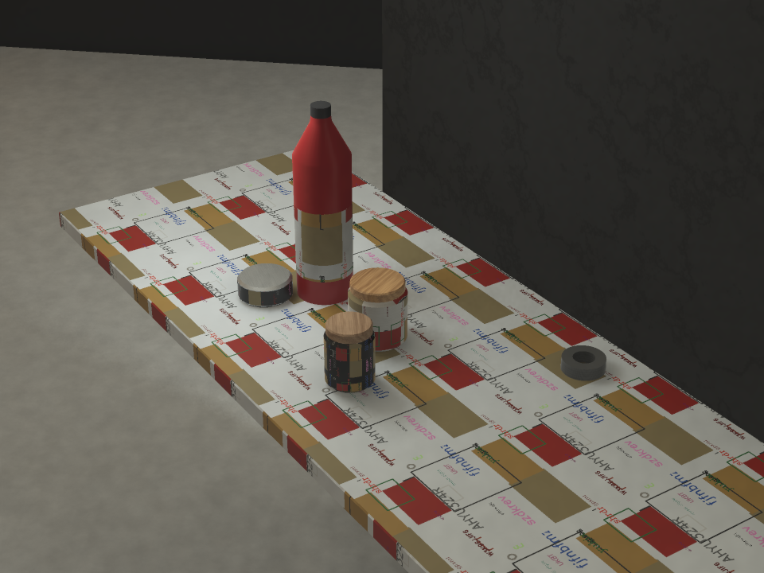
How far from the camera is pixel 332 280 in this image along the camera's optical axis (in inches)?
83.12

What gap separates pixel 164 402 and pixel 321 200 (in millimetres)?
1588

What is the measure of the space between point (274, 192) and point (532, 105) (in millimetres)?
487

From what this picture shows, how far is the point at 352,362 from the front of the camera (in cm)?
189.2

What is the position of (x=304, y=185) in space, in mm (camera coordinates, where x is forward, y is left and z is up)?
(2039, 114, 148)

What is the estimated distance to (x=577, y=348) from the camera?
1.985m

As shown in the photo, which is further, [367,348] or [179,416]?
[179,416]

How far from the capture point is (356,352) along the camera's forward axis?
1885 millimetres

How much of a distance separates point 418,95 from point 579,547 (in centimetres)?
117.9

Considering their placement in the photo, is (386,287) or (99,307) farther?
(99,307)

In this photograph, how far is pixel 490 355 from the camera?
6.581 feet

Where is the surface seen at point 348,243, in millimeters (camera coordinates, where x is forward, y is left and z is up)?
(2104, 50, 64)

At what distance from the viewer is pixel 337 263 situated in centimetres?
210.1

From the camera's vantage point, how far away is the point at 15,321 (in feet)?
12.613

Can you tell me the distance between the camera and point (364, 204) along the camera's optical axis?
2.432 meters

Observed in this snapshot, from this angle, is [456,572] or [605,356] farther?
[605,356]

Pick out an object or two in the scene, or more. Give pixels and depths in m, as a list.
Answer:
- can [265, 285]: 2.113 m

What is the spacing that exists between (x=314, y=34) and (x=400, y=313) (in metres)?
3.661
